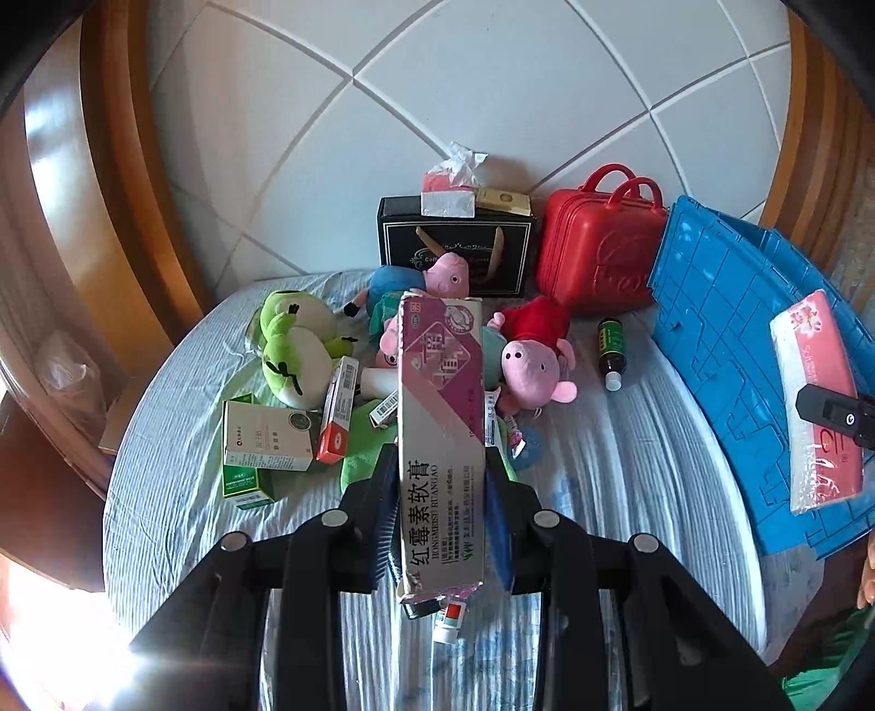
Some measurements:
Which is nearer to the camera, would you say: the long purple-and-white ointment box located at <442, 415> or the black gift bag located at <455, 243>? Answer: The long purple-and-white ointment box is closest.
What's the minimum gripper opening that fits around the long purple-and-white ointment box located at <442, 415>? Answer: roughly 2.7 centimetres
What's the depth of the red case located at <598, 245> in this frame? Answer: Estimated at 48.0 centimetres.
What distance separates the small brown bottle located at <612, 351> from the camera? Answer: About 50.2 centimetres.
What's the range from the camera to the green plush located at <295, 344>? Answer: It's roughly 42.4 centimetres from the lens.
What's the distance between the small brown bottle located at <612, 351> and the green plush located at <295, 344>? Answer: Straight line: 48.6 centimetres.
